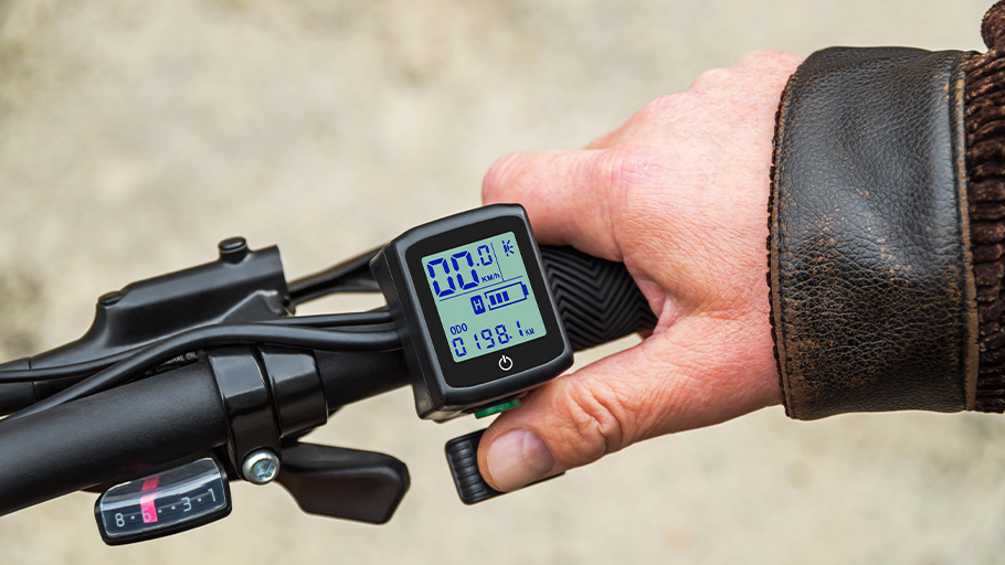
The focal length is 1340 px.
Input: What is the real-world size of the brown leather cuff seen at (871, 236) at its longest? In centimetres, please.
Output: I'd say 10.7 centimetres.
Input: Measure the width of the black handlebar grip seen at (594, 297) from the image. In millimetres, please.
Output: Probably around 29 millimetres.
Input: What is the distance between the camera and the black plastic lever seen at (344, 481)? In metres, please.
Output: Around 0.414 metres.
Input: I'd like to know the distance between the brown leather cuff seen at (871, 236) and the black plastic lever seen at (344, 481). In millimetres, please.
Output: Approximately 177 millimetres.
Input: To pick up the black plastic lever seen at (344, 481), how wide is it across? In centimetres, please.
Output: I'd estimate 2.1 centimetres.
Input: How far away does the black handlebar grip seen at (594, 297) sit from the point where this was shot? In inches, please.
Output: Close to 17.2 inches.
